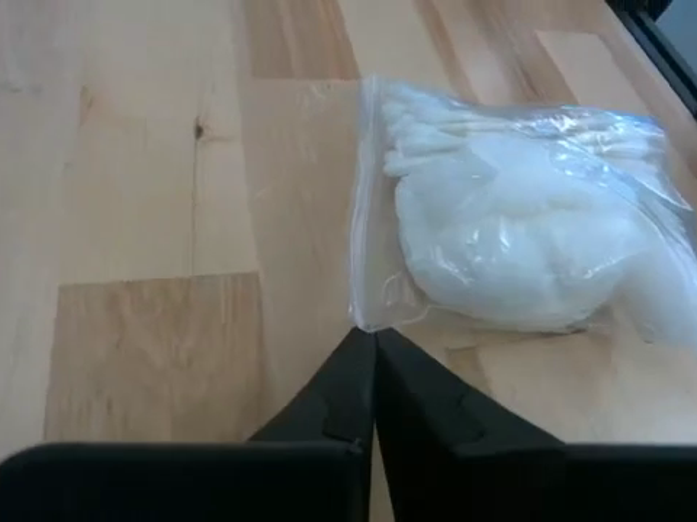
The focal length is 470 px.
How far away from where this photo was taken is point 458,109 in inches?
5.94

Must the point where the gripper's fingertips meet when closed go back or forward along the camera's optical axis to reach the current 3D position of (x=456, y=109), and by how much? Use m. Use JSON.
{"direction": "forward", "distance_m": 0.041}

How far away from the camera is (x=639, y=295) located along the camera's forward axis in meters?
0.113

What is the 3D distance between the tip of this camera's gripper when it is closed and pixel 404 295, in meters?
0.016

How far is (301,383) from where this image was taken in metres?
0.107

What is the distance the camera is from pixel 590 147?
13.2 centimetres

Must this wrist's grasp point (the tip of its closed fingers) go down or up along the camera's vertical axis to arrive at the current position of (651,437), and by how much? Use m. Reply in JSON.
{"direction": "down", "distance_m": 0.024}

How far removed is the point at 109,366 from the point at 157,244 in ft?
0.106

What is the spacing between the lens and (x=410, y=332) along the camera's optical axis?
4.61 inches

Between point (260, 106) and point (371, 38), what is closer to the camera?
point (260, 106)

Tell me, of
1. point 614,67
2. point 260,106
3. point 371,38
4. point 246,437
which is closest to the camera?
point 246,437

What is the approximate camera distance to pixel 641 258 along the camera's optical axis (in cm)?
11.3

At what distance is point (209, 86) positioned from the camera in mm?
149

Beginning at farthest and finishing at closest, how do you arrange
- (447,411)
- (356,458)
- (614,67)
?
(614,67) > (447,411) > (356,458)

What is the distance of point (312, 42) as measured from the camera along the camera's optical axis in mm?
171

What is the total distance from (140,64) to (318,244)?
0.085 metres

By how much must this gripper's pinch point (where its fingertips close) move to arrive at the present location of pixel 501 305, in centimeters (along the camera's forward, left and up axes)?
(0.2, -2.9, 1.0)

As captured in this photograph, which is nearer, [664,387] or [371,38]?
[664,387]

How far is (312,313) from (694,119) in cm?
18.4

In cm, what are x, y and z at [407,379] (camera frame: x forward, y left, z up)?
(7.7, -1.0, -1.9)

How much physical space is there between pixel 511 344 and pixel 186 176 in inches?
3.87

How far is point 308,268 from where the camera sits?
122 millimetres

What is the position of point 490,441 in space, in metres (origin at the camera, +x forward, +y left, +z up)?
(0.058, -0.017, -0.022)

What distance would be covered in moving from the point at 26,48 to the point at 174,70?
0.045 m

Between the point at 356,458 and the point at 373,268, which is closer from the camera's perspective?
the point at 356,458

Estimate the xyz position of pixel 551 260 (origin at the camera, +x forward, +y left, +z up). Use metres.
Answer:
(0.111, -0.047, 0.000)
